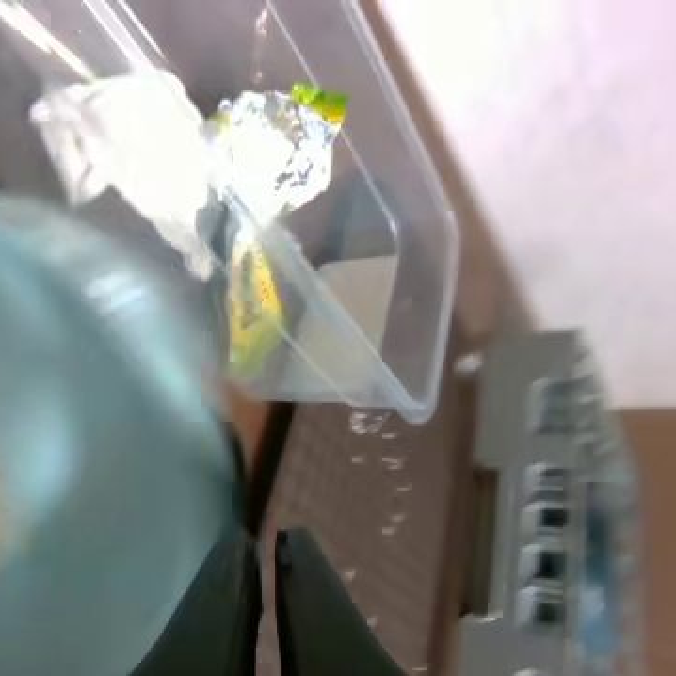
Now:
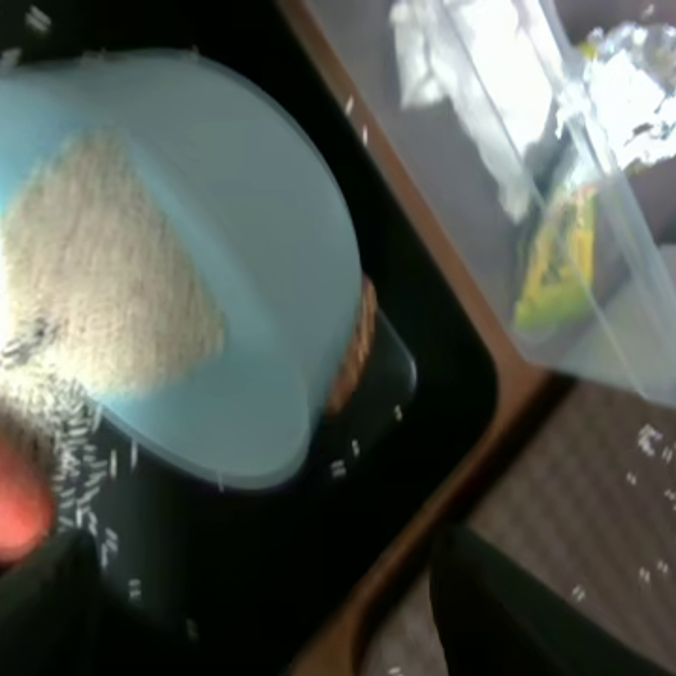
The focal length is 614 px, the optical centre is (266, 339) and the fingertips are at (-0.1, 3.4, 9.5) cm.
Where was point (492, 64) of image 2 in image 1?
[143, 146]
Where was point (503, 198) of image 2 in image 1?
[188, 263]
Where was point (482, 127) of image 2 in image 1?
[152, 206]
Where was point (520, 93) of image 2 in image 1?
[175, 165]
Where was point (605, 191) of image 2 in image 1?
[268, 240]
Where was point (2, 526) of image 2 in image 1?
out of view
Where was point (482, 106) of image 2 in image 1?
[144, 186]
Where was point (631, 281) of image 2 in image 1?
[309, 309]
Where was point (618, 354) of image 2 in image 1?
[320, 374]
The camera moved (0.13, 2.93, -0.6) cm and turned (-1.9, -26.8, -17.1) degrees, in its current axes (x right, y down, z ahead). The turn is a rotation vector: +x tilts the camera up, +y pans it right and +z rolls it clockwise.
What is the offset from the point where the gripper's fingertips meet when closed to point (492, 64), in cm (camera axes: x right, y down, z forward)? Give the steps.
Match in image 1: (143, 146)
Lens distortion: small
Without the rotation = (143, 146) rotated by (1.9, 26.8, 17.1) degrees = (502, 131)
Disparity in y = 131 - 64 = 67 px
Pixels from centre = 131 - 339 = -208 px
Depth = (focal length · move down - pixels from centre · move ahead) / disparity = (614 · 2.93 - (-208) · (-0.6)) / 67 = (1799.02 - 124.8) / 67 = 1674.22 / 67 = 25.0 cm
Right of the camera = (x - centre x) · depth / focal length = (492 - 266) · 25.0 / 614 = 9.2 cm
Down from the camera = (y - centre y) · depth / focal length = (64 - 339) · 25.0 / 614 = -11.2 cm
Offset = (right, down, depth) - fingertips = (9.2, -11.2, 25.0) - (-0.1, 3.4, 9.5) = (9.3, -14.6, 15.5) cm
Between the fingers? no
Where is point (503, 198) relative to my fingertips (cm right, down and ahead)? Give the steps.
Match in image 1: (188, 263)
Lens distortion: small
Without the rotation = (188, 263) rotated by (1.9, 26.8, 17.1) degrees = (512, 261)
Disparity in y = 261 - 198 = 63 px
Pixels from centre = 261 - 339 = -78 px
Depth = (focal length · move down - pixels from centre · move ahead) / disparity = (614 · 2.93 - (-78) · (-0.6)) / 63 = (1799.02 - 46.8) / 63 = 1752.22 / 63 = 27.8 cm
Right of the camera = (x - centre x) · depth / focal length = (503 - 266) · 27.8 / 614 = 10.7 cm
Down from the camera = (y - centre y) · depth / focal length = (198 - 339) · 27.8 / 614 = -6.4 cm
Offset = (right, down, depth) - fingertips = (10.7, -6.4, 27.8) - (-0.1, 3.4, 9.5) = (10.8, -9.8, 18.3) cm
Between the fingers? no
